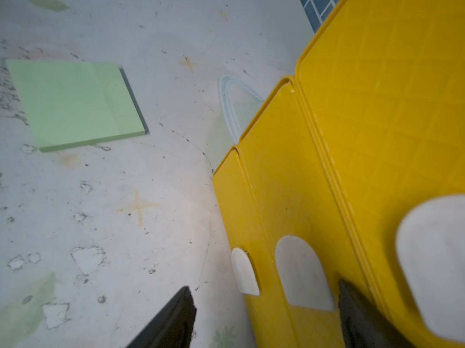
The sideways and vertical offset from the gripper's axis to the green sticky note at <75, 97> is 7.0 in to the left and 2.8 in up.
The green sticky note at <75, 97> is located 9.2 in from the end effector's fingertips.
